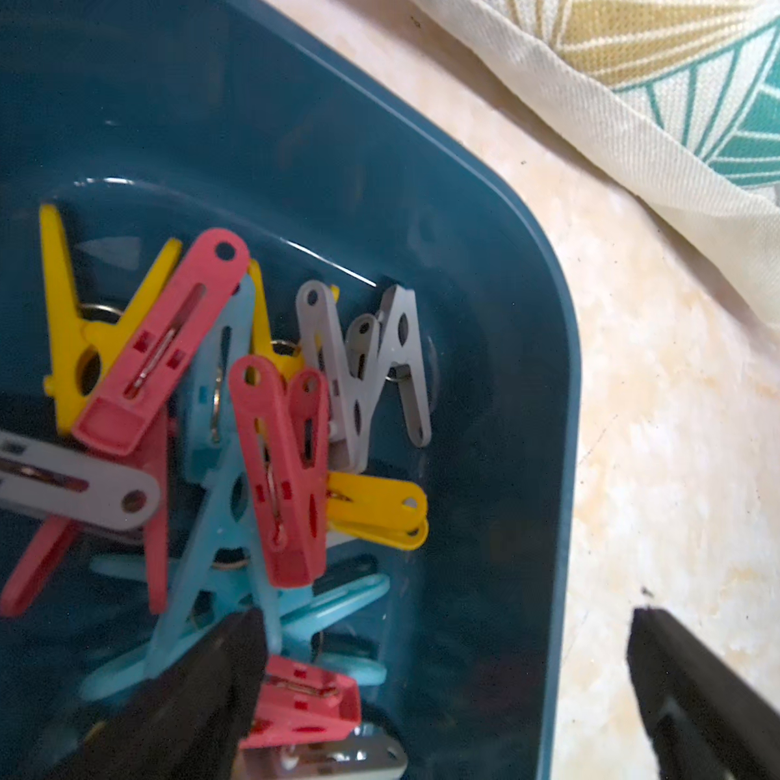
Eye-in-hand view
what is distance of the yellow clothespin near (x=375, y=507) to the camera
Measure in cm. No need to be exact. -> Approximately 12cm.
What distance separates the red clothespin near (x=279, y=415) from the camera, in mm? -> Approximately 107mm.
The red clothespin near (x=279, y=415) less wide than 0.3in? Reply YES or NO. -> NO.
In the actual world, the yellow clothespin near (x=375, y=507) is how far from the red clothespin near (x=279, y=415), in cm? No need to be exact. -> Approximately 4cm.
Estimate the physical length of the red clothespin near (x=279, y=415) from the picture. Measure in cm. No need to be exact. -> Approximately 5cm.
